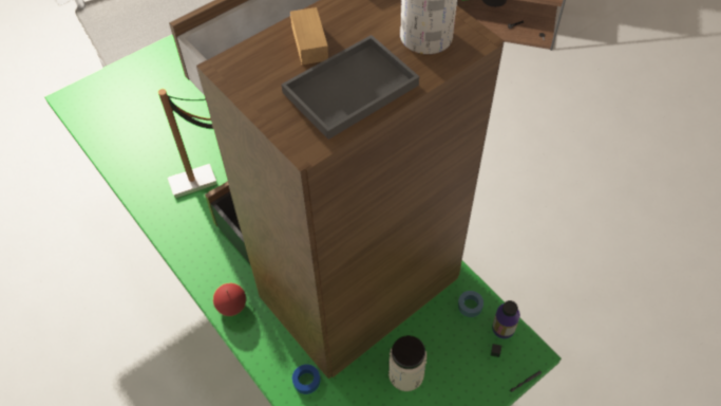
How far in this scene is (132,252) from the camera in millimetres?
2479

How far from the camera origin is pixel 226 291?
1505mm

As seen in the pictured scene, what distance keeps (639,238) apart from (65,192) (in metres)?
2.005

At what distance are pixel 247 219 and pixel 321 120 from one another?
0.376 m

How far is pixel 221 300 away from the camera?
4.943ft

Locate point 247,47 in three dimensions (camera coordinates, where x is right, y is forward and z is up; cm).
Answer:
(-15.9, 103.1, 21.9)

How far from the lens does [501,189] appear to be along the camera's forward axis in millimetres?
2601

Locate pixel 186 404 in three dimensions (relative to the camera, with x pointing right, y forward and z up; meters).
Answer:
(-0.511, 2.180, -0.590)

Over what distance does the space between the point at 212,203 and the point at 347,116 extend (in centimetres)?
72.2

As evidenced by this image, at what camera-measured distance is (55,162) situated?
8.862ft

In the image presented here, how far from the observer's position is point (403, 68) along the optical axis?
985 mm

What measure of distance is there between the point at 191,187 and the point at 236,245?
0.217 meters

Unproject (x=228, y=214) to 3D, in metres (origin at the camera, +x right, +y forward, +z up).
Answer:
(-0.293, 1.638, -0.024)

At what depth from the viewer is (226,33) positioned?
115.1cm

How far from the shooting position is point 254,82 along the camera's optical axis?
99.1 cm

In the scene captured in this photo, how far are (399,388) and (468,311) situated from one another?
0.219 meters

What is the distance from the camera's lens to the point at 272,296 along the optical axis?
4.784 feet

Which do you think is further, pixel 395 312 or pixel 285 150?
pixel 395 312

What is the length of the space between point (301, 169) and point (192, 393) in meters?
1.488
